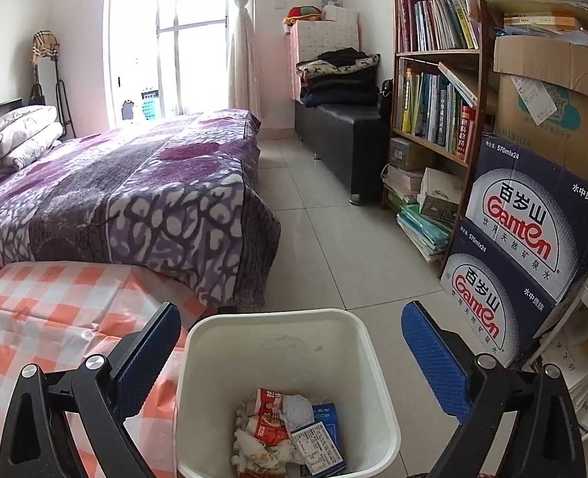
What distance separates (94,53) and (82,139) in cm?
111.2

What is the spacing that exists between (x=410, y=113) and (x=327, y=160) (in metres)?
0.623

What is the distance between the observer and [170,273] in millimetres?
475

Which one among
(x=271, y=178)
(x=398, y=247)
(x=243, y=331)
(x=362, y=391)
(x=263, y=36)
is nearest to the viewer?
(x=362, y=391)

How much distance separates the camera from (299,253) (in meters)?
0.900

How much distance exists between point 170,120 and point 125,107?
125.3cm

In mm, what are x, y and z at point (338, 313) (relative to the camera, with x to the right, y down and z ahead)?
(58, 96, 342)

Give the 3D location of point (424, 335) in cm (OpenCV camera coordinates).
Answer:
(4.8, 3.6, 8.8)

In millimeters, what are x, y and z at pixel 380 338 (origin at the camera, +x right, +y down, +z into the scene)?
(206, 240, 601)

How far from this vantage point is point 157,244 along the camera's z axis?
1.486 feet

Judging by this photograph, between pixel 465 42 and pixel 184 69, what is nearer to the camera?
pixel 465 42

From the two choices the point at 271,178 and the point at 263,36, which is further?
the point at 263,36

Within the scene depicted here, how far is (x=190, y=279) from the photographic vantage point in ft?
1.616

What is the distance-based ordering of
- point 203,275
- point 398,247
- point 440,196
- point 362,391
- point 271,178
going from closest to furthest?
point 362,391 < point 203,275 < point 440,196 < point 398,247 < point 271,178

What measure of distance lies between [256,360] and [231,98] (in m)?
2.197

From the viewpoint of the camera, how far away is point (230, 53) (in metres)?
1.862

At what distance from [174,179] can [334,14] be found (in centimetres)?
182.6

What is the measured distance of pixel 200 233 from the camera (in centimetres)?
44.8

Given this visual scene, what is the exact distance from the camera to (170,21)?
167.1 centimetres

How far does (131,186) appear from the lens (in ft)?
1.642

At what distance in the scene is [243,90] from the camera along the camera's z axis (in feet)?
6.585

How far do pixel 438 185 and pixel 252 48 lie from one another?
1.956 meters
